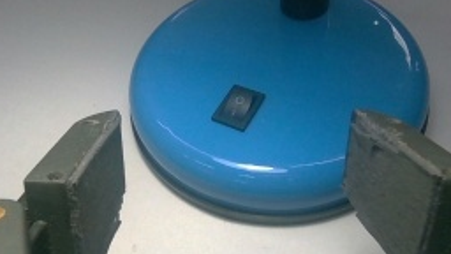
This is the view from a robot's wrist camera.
<question>Tell me how wide the small black switch is.</question>
<answer>1.5 cm</answer>
<question>Range to the small black switch?</question>
<answer>16.3 cm</answer>
